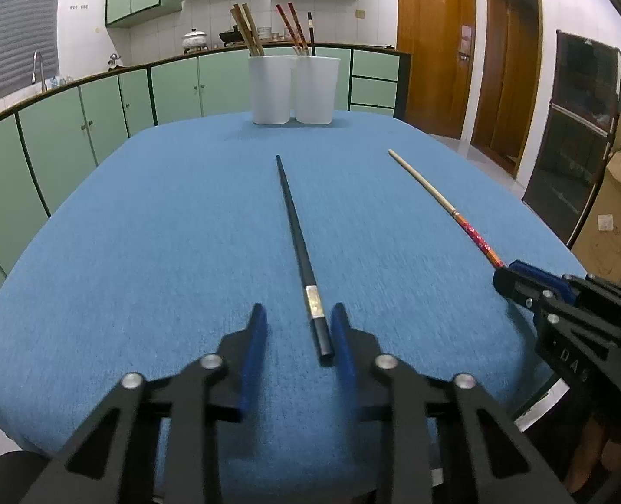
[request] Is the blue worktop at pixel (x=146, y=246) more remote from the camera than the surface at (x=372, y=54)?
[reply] No
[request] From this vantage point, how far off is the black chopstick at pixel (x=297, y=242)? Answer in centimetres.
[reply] 16.8 centimetres
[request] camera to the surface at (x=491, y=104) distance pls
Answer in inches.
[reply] 80.6 inches
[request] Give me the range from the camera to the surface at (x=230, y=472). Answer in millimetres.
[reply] 71 millimetres
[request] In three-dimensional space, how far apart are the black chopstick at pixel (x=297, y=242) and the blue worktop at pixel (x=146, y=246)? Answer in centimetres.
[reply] 11.0 centimetres
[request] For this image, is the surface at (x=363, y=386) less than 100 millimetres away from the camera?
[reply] Yes
